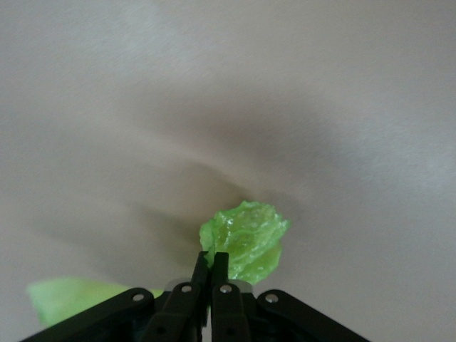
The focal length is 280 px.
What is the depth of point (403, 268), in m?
0.245
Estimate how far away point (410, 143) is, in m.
0.209
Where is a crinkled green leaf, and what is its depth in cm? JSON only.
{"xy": [247, 231], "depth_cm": 17.4}
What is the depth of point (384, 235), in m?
0.233
